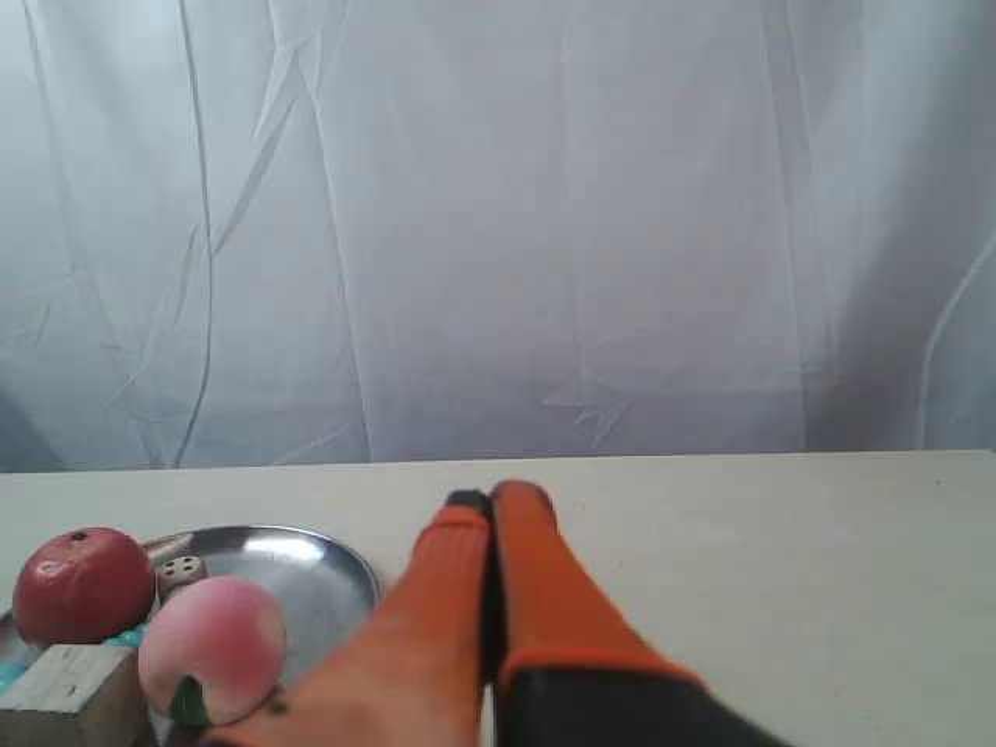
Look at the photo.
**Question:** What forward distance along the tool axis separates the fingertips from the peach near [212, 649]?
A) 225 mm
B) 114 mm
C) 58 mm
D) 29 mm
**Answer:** A

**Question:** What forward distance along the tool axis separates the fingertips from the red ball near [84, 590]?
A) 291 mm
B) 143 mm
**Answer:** A

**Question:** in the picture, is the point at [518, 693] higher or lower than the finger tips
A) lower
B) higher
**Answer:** A

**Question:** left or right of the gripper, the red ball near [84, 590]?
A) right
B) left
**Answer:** B

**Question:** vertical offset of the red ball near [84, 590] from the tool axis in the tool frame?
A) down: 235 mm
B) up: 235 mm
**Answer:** A

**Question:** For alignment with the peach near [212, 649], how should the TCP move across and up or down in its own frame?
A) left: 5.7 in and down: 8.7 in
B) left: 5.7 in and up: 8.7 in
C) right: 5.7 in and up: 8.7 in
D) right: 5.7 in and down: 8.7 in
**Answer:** A

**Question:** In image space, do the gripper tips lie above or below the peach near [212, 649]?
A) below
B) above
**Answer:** B

